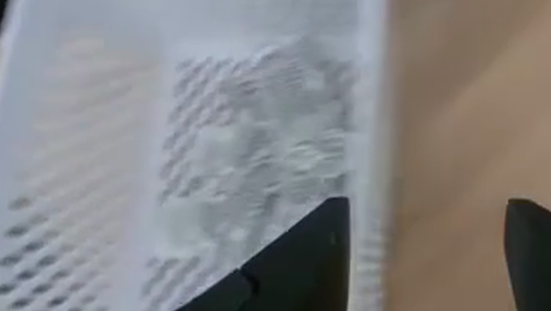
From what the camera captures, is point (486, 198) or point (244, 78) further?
point (244, 78)

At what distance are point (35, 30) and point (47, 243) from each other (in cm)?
8.7

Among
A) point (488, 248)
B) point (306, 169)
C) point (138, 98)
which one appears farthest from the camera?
point (138, 98)

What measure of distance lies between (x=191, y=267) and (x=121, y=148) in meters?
0.07

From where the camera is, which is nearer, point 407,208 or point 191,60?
point 407,208

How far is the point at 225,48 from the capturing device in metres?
0.29

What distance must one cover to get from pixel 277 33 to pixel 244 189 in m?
0.08

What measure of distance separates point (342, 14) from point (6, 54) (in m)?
0.13

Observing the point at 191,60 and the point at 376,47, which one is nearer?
the point at 376,47

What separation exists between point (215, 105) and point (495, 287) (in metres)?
0.16

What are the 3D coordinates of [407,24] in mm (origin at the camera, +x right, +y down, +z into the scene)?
(64, -63, 261)

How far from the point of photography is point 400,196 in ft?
0.81

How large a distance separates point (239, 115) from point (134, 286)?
9.6 centimetres

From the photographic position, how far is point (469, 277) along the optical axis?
227mm

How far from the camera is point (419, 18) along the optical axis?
0.849 ft

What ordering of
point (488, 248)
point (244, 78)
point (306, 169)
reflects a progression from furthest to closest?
1. point (244, 78)
2. point (306, 169)
3. point (488, 248)

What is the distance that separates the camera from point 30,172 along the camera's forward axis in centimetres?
24.3

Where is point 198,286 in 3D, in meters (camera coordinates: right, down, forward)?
(-0.034, 0.060, 0.270)

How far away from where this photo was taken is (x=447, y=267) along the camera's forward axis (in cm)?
23.1

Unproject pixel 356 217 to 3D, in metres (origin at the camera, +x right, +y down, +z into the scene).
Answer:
(0.024, 0.018, 0.162)

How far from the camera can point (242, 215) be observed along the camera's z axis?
24.9cm

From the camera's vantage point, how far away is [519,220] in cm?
8.9

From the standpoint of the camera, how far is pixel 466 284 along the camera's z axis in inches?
8.94
